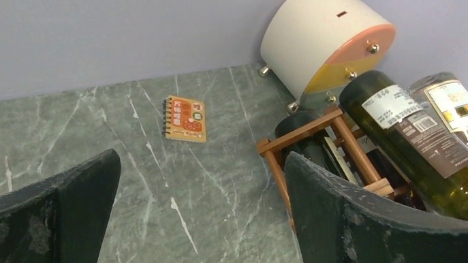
Q1. In terms of depth, which comes first from the camera: the orange notebook at [184, 116] or the olive-green wine bottle at [453, 180]?
A1. The olive-green wine bottle.

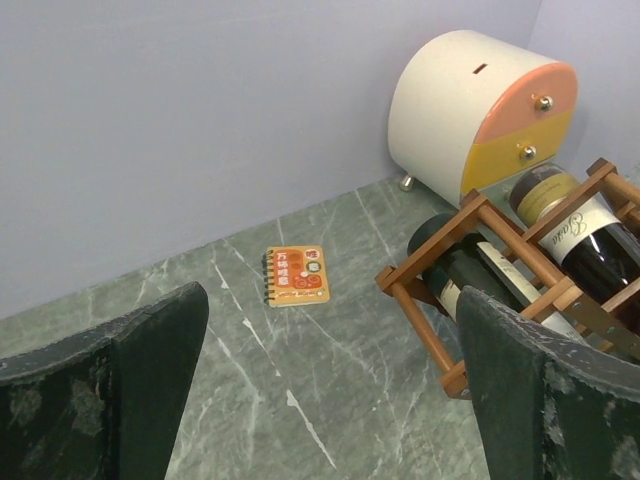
Q2. In terms of depth, which comes first from the camera: the bottle at [591, 245] or the orange notepad at [294, 264]?
A2. The bottle.

